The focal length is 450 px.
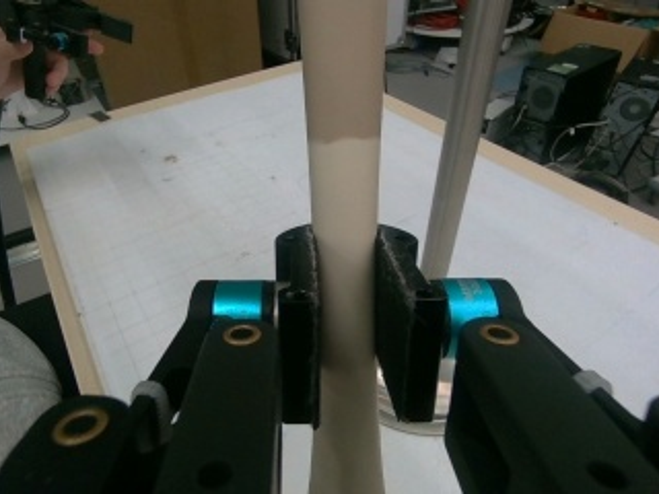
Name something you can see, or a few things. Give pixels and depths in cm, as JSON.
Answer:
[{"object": "pole", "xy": [466, 124], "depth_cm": 23.1}, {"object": "handle", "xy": [340, 124], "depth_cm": 8.2}]

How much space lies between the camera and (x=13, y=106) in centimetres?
210.8

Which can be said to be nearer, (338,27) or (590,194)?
(338,27)

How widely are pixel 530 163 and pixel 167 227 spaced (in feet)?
1.477

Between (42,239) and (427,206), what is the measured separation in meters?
0.432

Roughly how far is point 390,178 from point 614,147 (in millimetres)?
1477

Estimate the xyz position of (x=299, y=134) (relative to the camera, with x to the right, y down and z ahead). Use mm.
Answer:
(-45, -163, 649)

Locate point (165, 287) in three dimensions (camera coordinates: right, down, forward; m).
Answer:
(-0.156, 0.038, 0.415)

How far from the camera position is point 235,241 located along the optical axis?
466mm

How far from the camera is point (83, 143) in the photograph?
646mm

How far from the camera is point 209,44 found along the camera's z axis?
6.676 ft

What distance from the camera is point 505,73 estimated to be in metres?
2.541

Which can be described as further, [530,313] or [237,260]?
[237,260]

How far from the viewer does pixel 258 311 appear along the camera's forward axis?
7.9 cm

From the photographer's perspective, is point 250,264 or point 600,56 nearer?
point 250,264

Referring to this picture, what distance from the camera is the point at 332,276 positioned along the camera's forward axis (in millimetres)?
95

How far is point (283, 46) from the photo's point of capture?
241.2 centimetres
